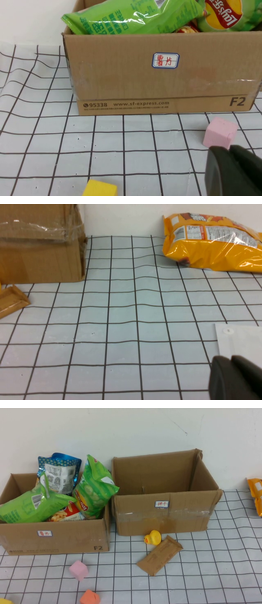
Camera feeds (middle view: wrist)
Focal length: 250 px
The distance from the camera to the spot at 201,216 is 21.1 inches.
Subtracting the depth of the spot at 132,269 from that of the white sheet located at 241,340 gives -5.1 inches.
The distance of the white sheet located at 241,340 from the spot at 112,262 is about 11.6 inches.
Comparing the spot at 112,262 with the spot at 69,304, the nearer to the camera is the spot at 69,304.
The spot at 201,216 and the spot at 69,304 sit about 13.2 inches from each other.
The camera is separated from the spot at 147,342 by 14.9 inches.
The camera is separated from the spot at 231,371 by 3.8 inches.
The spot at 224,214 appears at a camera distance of 23.1 inches.
